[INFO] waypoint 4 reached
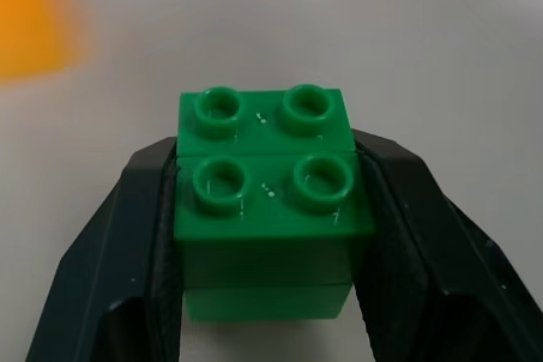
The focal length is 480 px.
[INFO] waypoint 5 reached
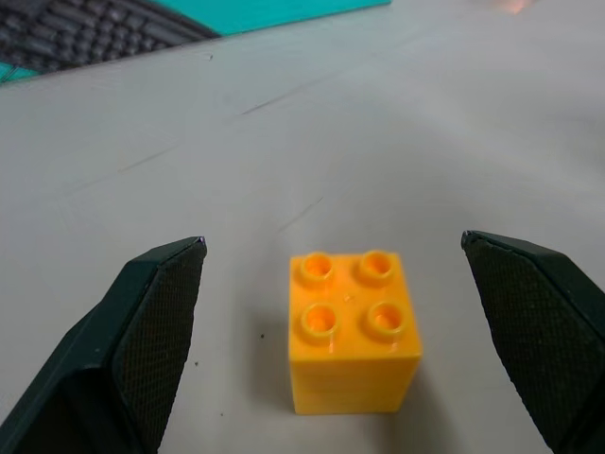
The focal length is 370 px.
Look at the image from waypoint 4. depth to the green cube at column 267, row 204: 7.6 centimetres.
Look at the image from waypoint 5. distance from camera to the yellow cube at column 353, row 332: 9.5 centimetres.
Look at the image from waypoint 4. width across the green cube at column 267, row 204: 3.1 centimetres.
